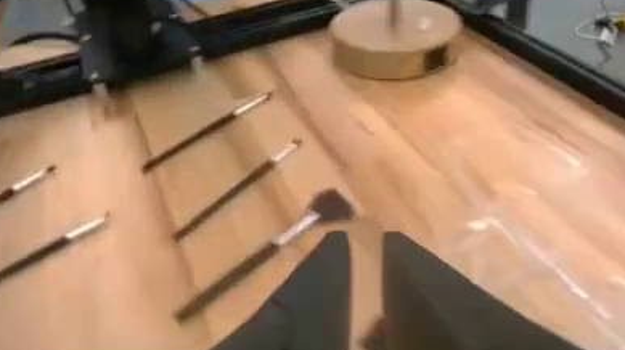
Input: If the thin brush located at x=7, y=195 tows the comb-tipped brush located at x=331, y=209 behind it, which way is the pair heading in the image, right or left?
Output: Left
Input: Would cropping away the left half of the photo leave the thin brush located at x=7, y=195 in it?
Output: No
